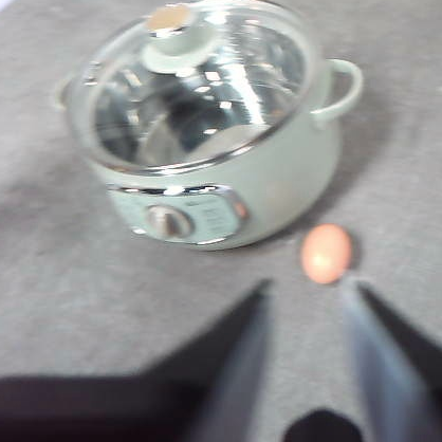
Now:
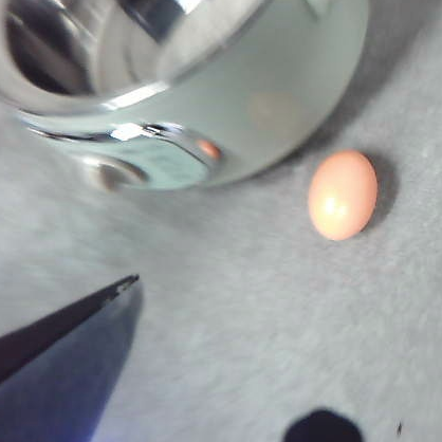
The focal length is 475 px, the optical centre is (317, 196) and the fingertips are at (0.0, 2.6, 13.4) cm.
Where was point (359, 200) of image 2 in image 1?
[338, 257]
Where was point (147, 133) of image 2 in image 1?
[204, 191]
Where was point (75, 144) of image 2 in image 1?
[150, 197]
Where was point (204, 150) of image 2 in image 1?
[238, 210]
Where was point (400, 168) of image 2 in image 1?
[363, 240]
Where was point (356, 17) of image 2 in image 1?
[335, 141]
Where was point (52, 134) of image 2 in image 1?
[128, 188]
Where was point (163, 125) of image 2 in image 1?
[216, 186]
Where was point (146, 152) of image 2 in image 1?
[201, 205]
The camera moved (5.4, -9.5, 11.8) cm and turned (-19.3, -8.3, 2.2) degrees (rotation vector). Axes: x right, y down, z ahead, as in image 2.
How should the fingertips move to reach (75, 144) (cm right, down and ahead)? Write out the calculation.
Same point in image 1: (150, 197)
Lens distortion: small
Corrected for the turn = (150, 197) rotated by (19.3, 8.3, -2.2) degrees = (215, 39)
Disparity in x = 215 − 75 = 140 px
Pixels from centre = 215 − 317 = -102 px
Depth = (focal length × move right − pixels from centre × move ahead) / disparity = (475 × 5.4 − (-102) × 11.8) / 140 = (2565 − (-1203.6)) / 140 = 3768.6 / 140 = 26.9 cm
Right of the camera = (x − centre x) × depth / focal length = (75 − 317) × 26.9 / 475 = -13.7 cm
Down from the camera = (y − centre y) × depth / focal length = (144 − 196) × 26.9 / 475 = -2.9 cm
Offset = (right, down, depth) − fingertips = (-13.7, -2.9, 26.9) − (0.0, 2.6, 13.4) = (-13.7, -5.5, 13.5) cm
Between the fingers? no
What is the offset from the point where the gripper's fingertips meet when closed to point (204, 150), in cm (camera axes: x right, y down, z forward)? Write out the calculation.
Same point in image 1: (238, 210)
Lens distortion: small
Corrected for the turn = (238, 210) rotated by (19.3, 8.3, -2.2) degrees = (304, 48)
Disparity in y = 48 − 150 = -102 px
Pixels from centre = 48 − 196 = -148 px
Depth = (focal length × move down − pixels from centre × move ahead) / disparity = (475 × (-9.5) − (-148) × 11.8) / (-102) = (-4512.5 − (-1746.4)) / (-102) = -2766.1 / (-102) = 27.1 cm
Right of the camera = (x − centre x) × depth / focal length = (204 − 317) × 27.1 / 475 = -6.4 cm
Down from the camera = (y − centre y) × depth / focal length = (150 − 196) × 27.1 / 475 = -2.6 cm
Offset = (right, down, depth) − fingertips = (-6.4, -2.6, 27.1) − (0.0, 2.6, 13.4) = (-6.4, -5.2, 13.7) cm
Between the fingers? no
